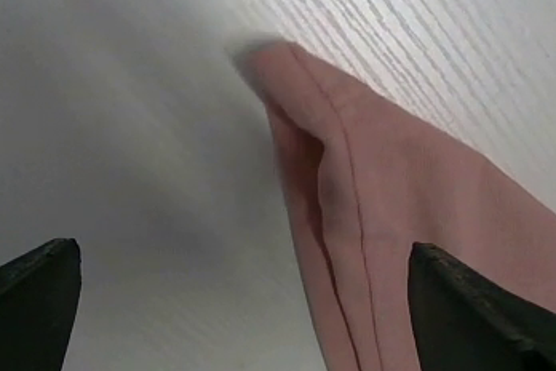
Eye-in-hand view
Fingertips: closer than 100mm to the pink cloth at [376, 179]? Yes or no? yes
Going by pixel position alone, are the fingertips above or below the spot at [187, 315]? above
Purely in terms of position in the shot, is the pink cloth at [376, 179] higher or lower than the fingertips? higher
